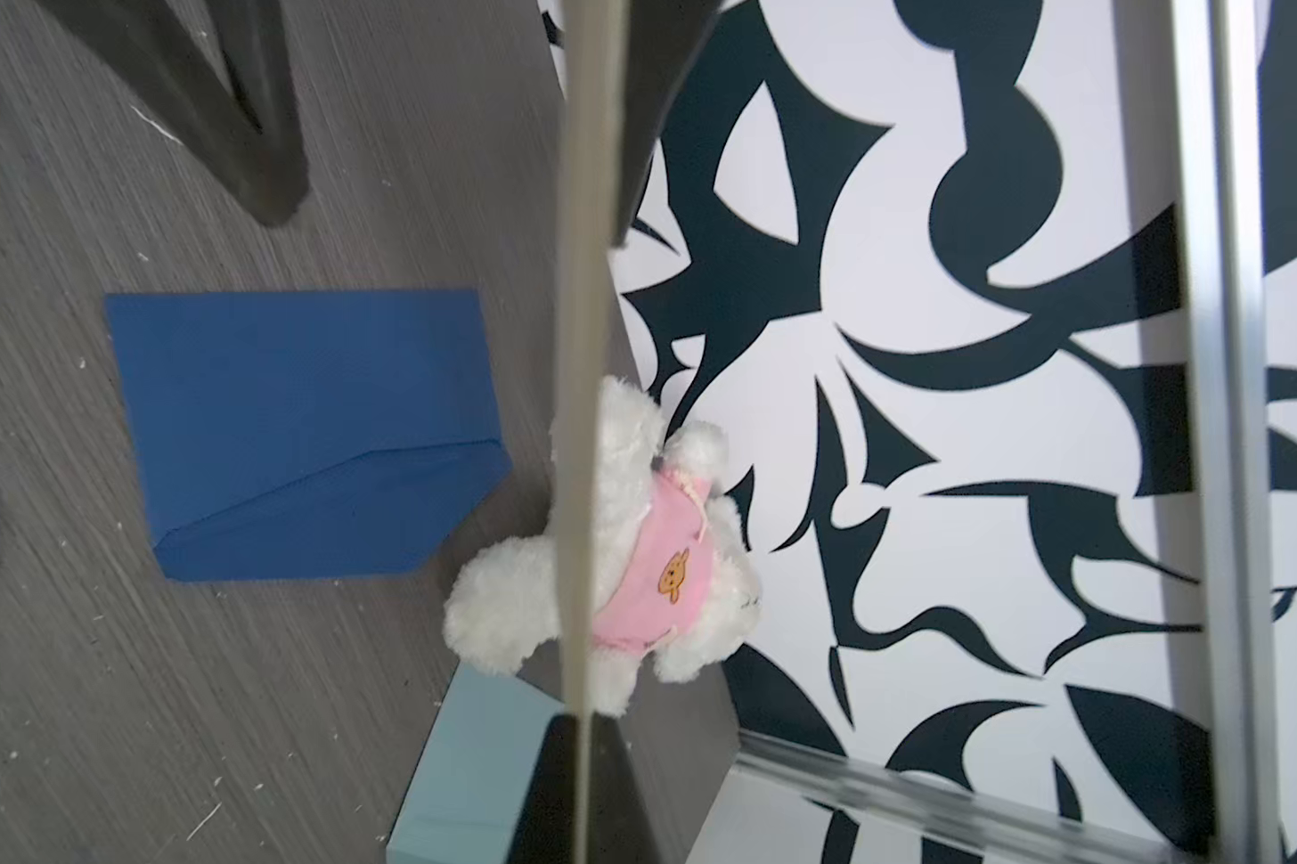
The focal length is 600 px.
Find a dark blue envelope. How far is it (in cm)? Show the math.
Location: (316, 434)
Edge pixels: (133, 438), (500, 430)
Span in pixels = √((500 - 133)² + (438 - 430)²) = 367 px
Real span ≈ 21.1 cm
Depth = focal length × real span / span in pixels = 600 × 21.1 / 367 = 34.5 cm
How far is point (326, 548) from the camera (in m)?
0.325
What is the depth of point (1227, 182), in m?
0.326
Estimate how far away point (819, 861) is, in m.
0.616
